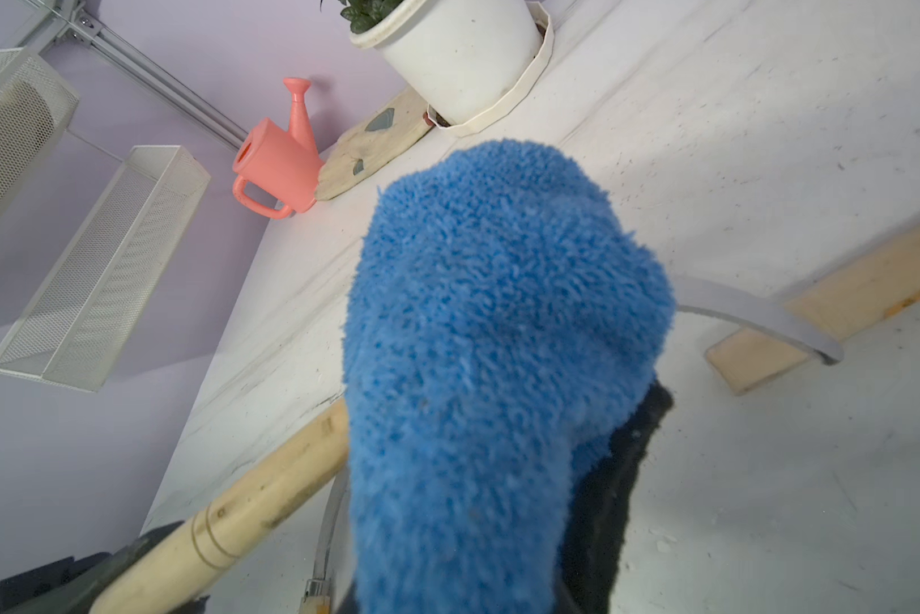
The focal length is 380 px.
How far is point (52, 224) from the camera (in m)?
0.546
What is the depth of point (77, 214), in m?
0.570
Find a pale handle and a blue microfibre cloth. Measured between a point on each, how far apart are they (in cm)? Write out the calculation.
Pale handle: at (187, 561), depth ≈ 13.5 cm
Blue microfibre cloth: at (512, 304), depth ≈ 6.1 cm
Gap in the image plane ≈ 13.7 cm
Depth gap = 13.5 − 6.1 = 7.4 cm
Total distance = √(gap in the image plane² + depth gap²) = √(13.7² + 7.4²) = 15.6 cm
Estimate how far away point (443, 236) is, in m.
0.072
